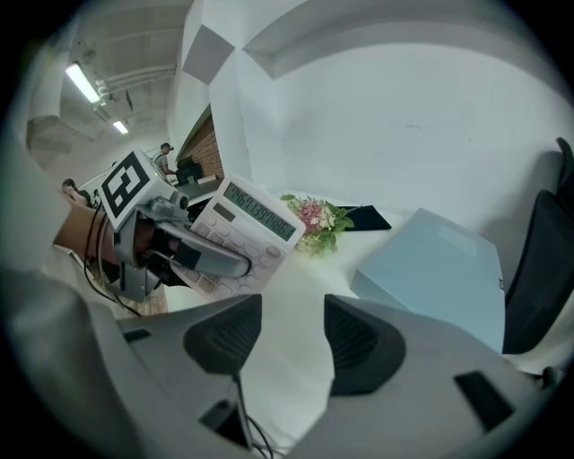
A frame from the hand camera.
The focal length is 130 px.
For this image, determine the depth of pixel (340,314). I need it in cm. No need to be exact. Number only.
7
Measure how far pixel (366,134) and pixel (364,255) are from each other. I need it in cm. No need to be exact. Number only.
40
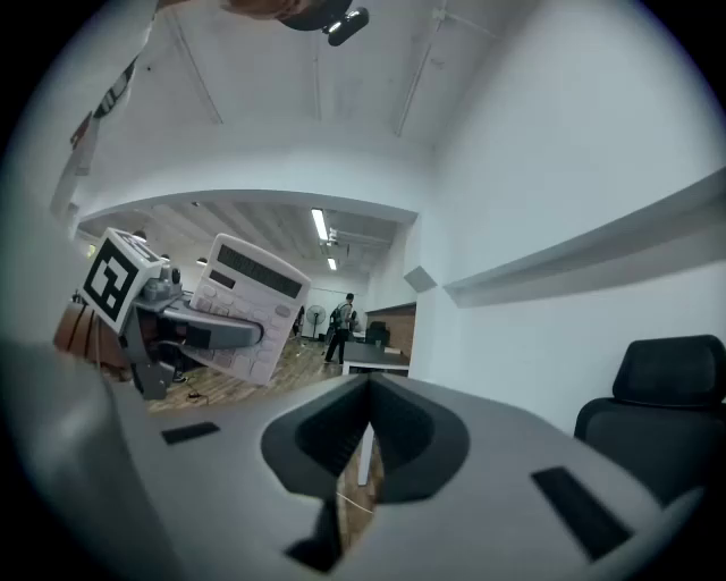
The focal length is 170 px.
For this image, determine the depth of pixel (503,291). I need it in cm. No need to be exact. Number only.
80
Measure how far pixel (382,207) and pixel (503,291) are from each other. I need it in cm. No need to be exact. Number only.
114
